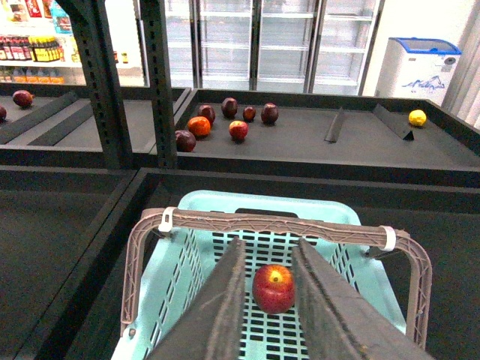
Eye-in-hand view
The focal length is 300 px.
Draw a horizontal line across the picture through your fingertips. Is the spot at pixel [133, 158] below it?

No

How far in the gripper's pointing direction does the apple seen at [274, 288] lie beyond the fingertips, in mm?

230 mm

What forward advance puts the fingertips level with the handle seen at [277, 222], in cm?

14.8 cm

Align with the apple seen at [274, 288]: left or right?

Right

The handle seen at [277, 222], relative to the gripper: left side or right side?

Right

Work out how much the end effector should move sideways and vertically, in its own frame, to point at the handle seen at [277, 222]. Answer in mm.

27 mm right / 102 mm down

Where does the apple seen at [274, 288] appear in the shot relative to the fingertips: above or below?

Below

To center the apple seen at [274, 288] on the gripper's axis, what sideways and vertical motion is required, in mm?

43 mm right / 287 mm down

